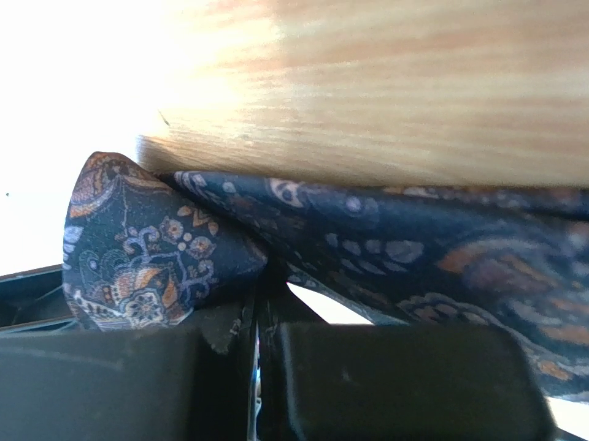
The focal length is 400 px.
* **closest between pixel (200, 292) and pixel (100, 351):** pixel (100, 351)
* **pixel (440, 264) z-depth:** 72 mm
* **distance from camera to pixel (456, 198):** 63 mm
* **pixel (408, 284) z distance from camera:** 83 mm
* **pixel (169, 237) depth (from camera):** 98 mm
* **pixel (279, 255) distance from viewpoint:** 111 mm
